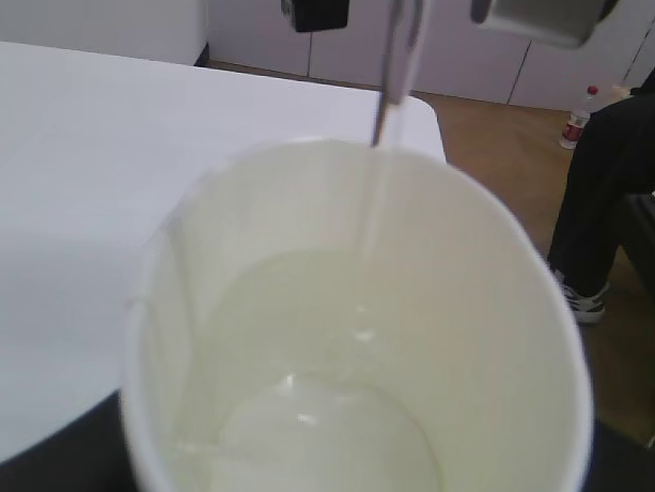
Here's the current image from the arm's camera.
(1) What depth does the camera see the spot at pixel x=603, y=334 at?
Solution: Roughly 1298 millimetres.
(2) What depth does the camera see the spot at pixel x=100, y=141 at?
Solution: Roughly 376 millimetres.
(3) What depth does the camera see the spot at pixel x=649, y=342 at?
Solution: Roughly 1293 millimetres.
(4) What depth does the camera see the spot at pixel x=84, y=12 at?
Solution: Roughly 1010 millimetres.
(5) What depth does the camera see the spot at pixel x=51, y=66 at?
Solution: Roughly 448 millimetres.
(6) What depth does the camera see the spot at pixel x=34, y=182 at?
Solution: Roughly 335 millimetres.
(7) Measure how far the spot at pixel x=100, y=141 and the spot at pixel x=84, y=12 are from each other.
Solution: Roughly 800 millimetres.
